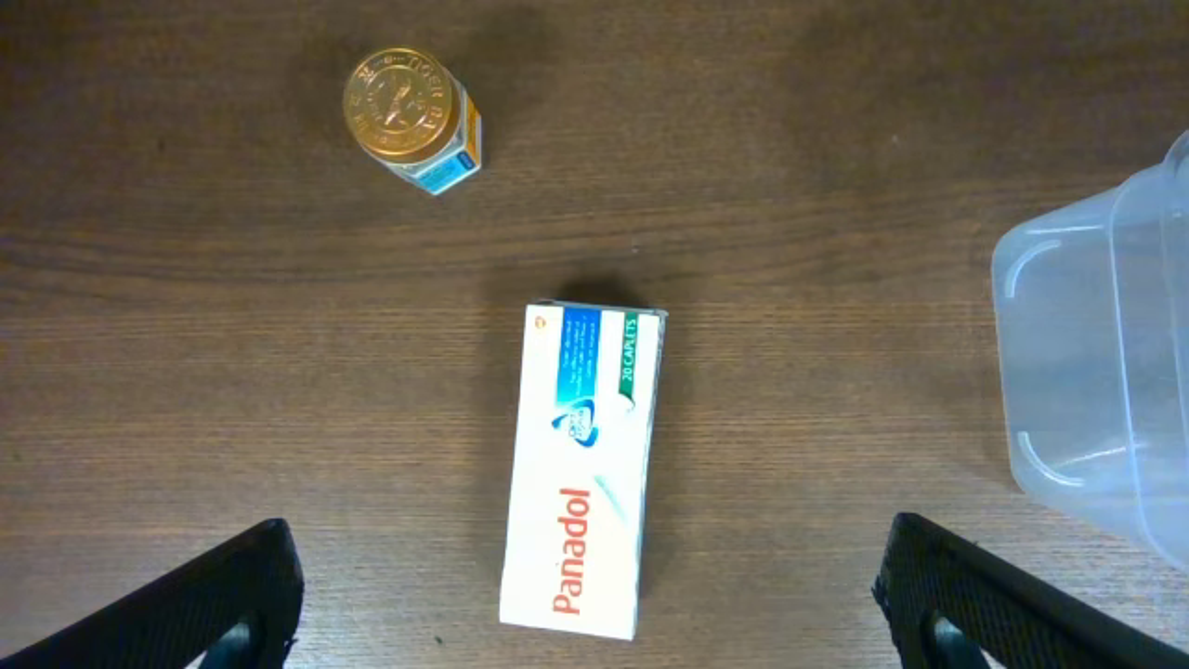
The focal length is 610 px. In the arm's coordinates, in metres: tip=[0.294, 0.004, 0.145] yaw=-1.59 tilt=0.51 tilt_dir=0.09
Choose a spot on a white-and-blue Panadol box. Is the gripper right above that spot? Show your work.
White-and-blue Panadol box: pixel (584, 471)
Going straight down, the gripper lands at: (612, 447)
Error right in the image ≈ -0.011 m
Error up in the image ≈ -0.008 m
Image right, in the arm's axes = (cos(yaw), sin(yaw)) = (cos(-1.59), sin(-1.59)) = (-0.019, -1.000)
Image up, in the arm's axes = (-sin(yaw), cos(yaw)) = (1.000, -0.019)
Move = error right × image right + error up × image up = -0.011 × (-0.019, -1.000) + (-0.008) × (1.000, -0.019) = (-0.008, 0.011) m
Goal = tip + move = (0.294, 0.004) + (-0.008, 0.011) = (0.286, 0.015) m
Length of the move = √((-0.008)² + 0.011²) = 0.014 m
Lined up (within 0.02 m)? 0.014 < 0.02, so yes
